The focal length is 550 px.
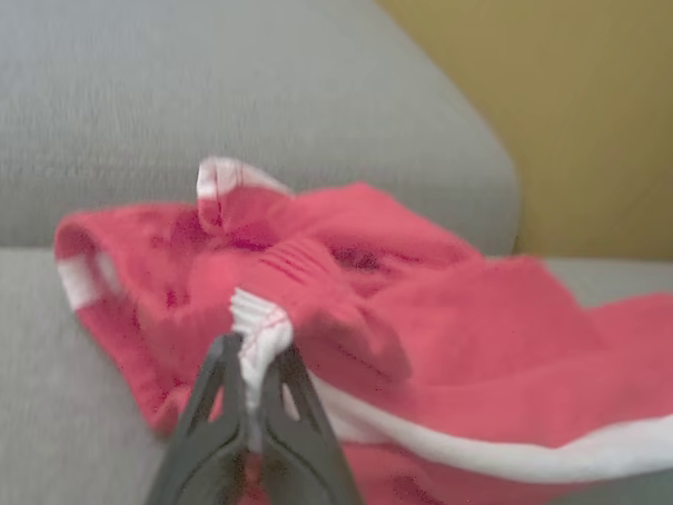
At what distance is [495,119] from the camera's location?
63.3cm

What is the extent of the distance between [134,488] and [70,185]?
234 mm

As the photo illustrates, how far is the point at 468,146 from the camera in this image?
518 mm

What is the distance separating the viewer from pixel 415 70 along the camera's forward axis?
0.583 metres

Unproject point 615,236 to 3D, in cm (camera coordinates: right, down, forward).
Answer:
(25.8, -1.3, 55.4)

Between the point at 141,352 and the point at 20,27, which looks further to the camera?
the point at 20,27

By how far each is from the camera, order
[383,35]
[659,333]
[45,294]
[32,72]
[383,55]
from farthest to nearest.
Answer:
[383,35] → [383,55] → [32,72] → [659,333] → [45,294]

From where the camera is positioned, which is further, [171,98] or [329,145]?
[329,145]

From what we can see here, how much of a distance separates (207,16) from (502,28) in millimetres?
332

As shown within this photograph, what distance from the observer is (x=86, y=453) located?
0.506 ft

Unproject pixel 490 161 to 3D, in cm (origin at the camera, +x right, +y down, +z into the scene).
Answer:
(13.6, -8.0, 52.7)

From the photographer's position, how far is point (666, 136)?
0.504m

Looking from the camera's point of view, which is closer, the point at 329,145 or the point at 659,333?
the point at 659,333

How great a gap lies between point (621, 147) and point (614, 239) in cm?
8.6

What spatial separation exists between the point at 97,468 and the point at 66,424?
19mm

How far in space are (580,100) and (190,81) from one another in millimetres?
364

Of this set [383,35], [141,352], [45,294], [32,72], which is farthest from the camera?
[383,35]

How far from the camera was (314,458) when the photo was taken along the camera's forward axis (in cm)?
7.4

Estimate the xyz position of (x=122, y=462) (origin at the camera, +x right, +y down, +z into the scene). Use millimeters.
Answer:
(-66, 65, 157)

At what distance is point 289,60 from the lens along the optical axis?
1.540 feet

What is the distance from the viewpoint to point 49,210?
1.055 feet

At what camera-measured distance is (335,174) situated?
1.381 feet

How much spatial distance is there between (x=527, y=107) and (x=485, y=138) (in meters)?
0.084
